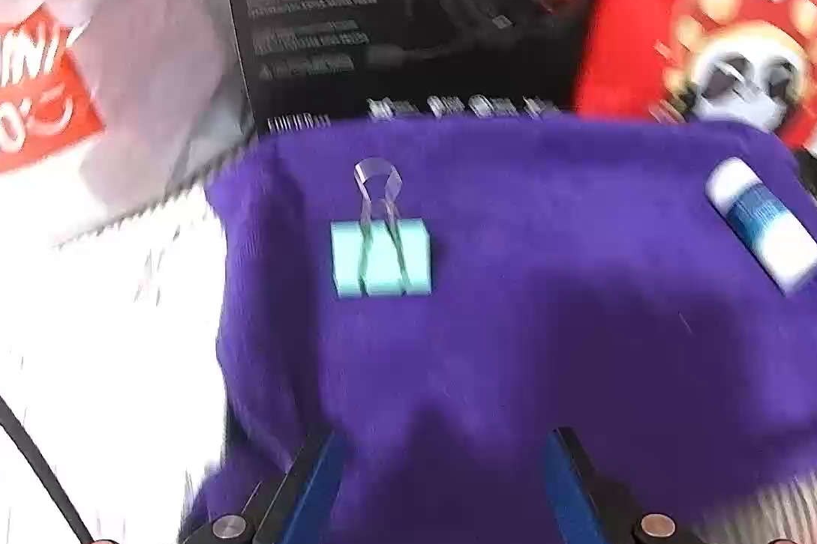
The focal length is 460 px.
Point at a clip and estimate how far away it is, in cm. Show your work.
Pixel: (376, 257)
Opposite edges: (331, 229), (424, 225)
Size in pixels = √((424 - 331)² + (229 - 225)²) = 93 px
True size ≈ 4.1 cm
Depth = focal length × true size / size in pixels = 460 × 4.1 / 93 = 20.3 cm
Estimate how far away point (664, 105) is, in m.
0.250
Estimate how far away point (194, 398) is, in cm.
17.6
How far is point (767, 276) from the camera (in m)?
0.220
